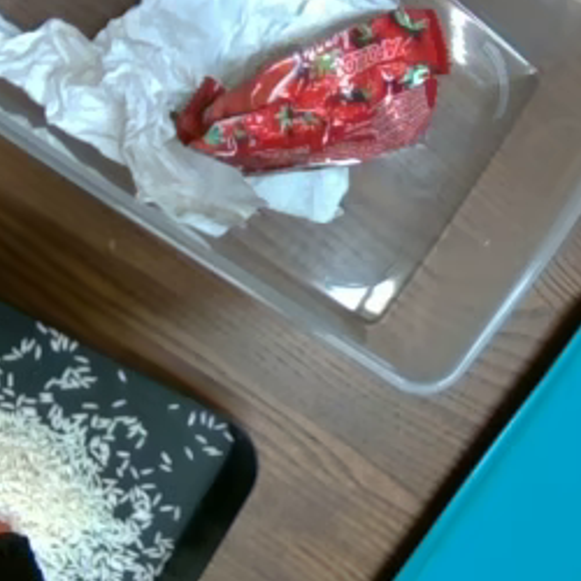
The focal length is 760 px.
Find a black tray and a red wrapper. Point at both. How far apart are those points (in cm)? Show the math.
Black tray: at (205, 484), depth: about 36.8 cm
Red wrapper: at (335, 108), depth: about 30.8 cm
Offset across the image: about 18.1 cm
Depth offset = 36.8 - 30.8 = 6.0 cm
Total distance = sqrt(offset across the image^2 + depth offset^2) = sqrt(18.1^2 + 6.0^2) = 19.1 cm
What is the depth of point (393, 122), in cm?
32.7
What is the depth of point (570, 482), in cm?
41.8
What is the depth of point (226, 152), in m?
0.301
